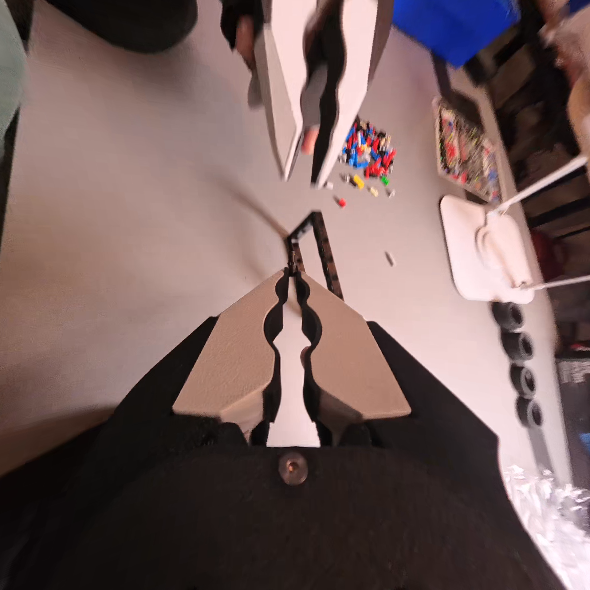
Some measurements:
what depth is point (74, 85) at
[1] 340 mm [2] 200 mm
2
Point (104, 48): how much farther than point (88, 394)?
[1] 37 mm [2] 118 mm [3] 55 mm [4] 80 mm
3
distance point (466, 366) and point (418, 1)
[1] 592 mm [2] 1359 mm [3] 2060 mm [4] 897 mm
1
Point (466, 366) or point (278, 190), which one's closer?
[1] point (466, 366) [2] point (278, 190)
2
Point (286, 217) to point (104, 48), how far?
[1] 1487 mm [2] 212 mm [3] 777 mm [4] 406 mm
2
